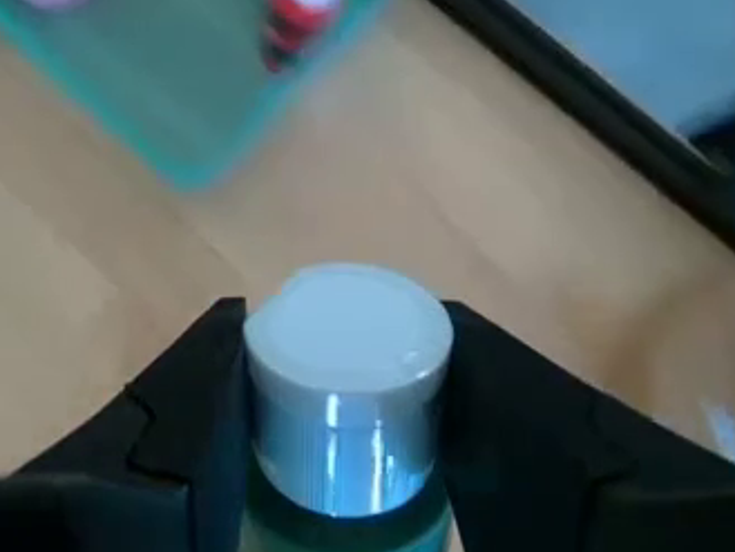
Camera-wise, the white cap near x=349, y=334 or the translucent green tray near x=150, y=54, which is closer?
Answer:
The white cap.
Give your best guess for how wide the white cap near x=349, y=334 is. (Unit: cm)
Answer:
Around 2.2 cm.
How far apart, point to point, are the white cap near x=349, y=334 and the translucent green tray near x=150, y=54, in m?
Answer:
Around 0.333 m.
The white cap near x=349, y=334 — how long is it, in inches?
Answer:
Around 1.3 in.
